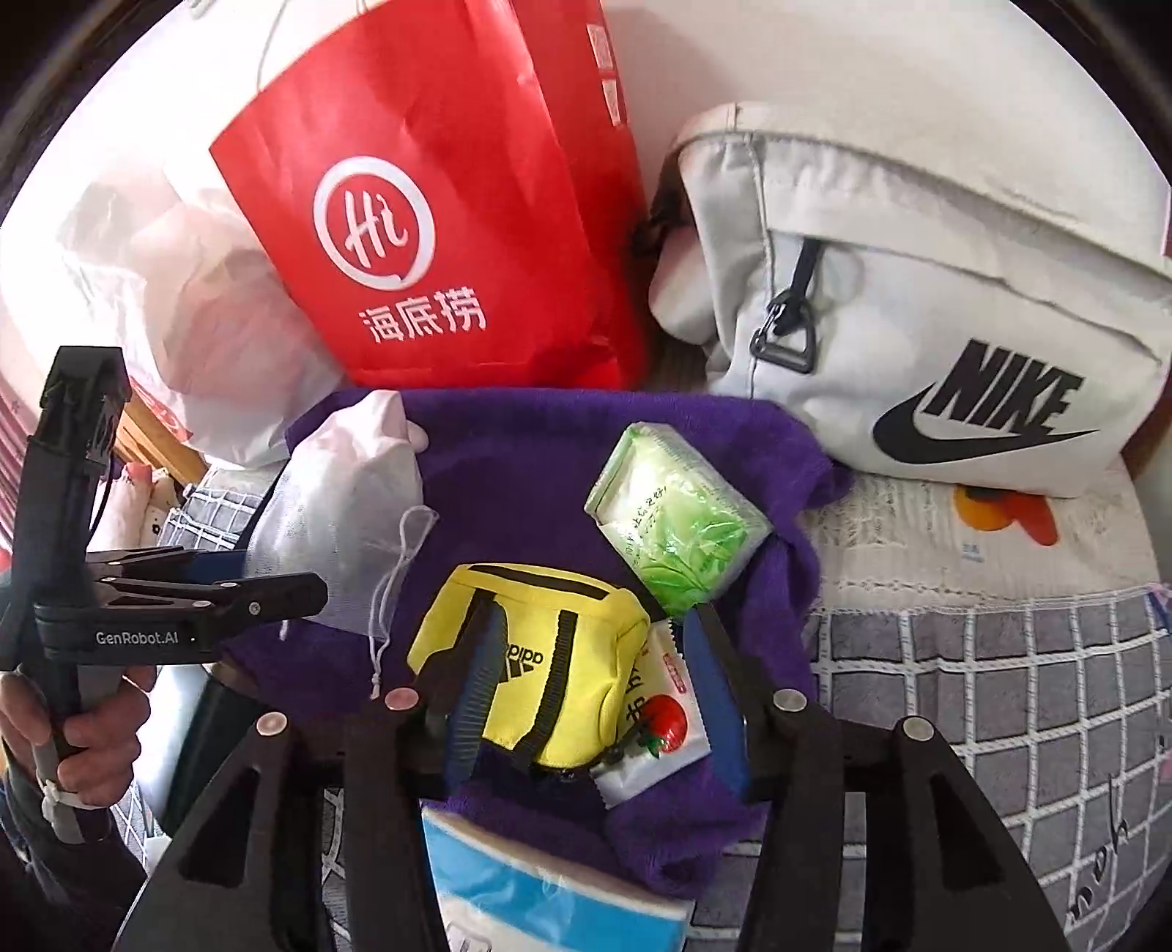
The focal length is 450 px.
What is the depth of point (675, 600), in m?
0.175
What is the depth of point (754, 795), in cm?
6.2
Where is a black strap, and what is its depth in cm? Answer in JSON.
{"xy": [531, 745], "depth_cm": 14.6}
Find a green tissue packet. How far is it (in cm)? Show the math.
Pixel: (673, 517)
Edge pixels: (626, 561), (714, 468)
Apparent size = √((714 - 626)² + (561 - 468)²) = 128 px
Real size ≈ 5.4 cm
Depth = focal length × real size / apparent size = 450 × 5.4 / 128 = 19.0 cm
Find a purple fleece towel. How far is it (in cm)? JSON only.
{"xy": [510, 464], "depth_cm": 26.1}
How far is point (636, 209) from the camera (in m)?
0.226
